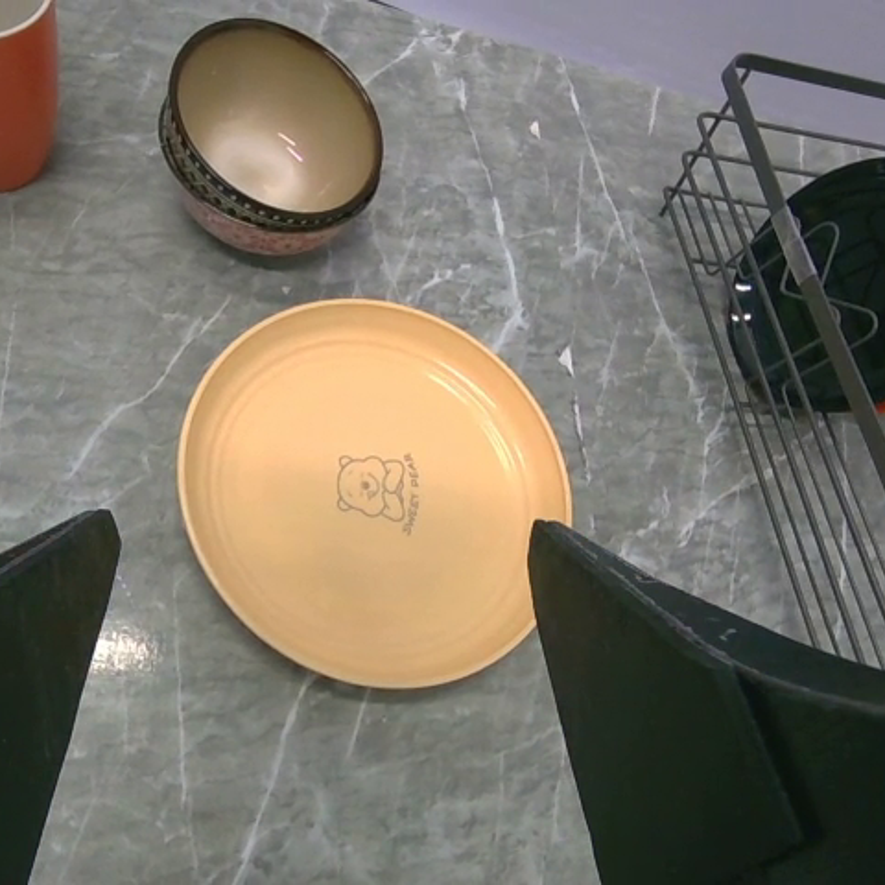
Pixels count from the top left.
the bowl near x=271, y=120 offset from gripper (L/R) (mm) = left 42
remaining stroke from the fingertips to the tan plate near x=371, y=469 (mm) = 148
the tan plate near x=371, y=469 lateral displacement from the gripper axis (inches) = right 0.6
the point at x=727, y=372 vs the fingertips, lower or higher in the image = higher
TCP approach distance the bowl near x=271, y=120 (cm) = 31.4
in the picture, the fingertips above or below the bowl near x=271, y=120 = below
